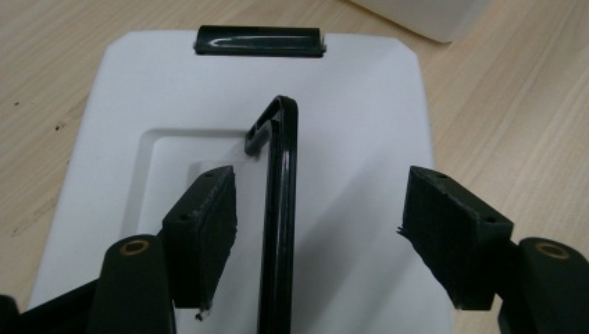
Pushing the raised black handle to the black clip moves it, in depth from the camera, farther
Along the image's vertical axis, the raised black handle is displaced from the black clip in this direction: down.
